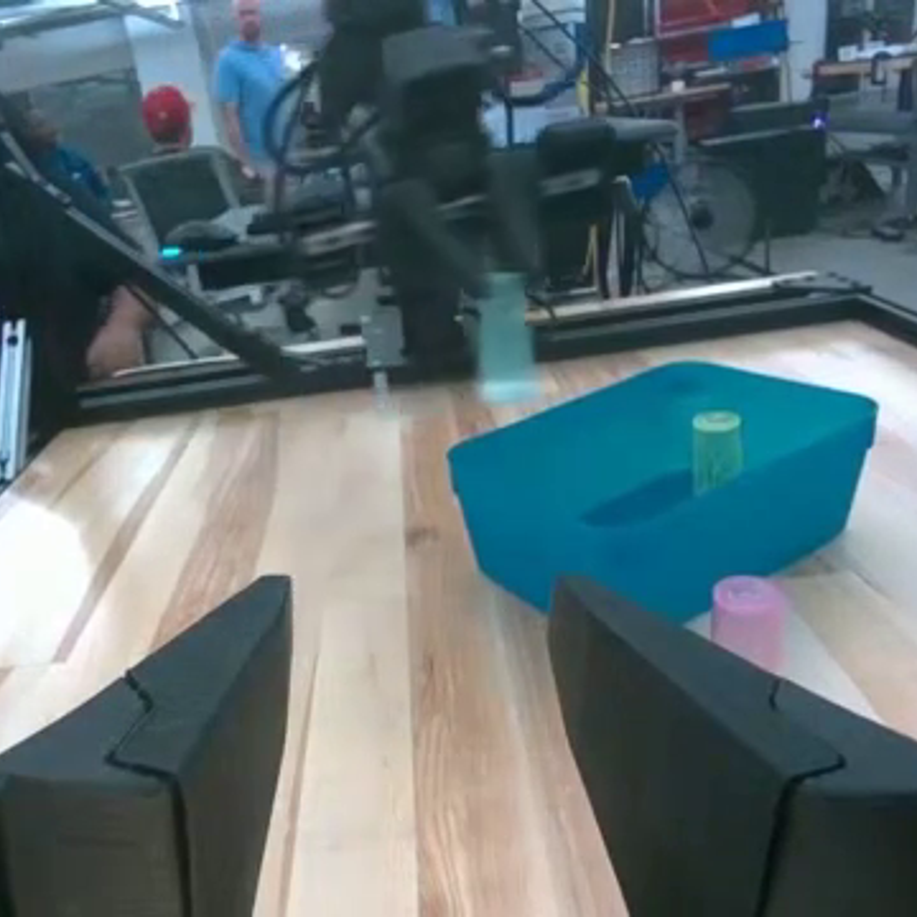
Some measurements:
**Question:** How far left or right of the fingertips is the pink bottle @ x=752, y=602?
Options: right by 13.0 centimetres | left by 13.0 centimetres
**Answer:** right by 13.0 centimetres

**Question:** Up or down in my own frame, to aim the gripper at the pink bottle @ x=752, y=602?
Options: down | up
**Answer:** down

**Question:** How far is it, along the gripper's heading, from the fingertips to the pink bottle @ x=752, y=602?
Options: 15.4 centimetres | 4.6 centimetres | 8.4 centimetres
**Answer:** 15.4 centimetres

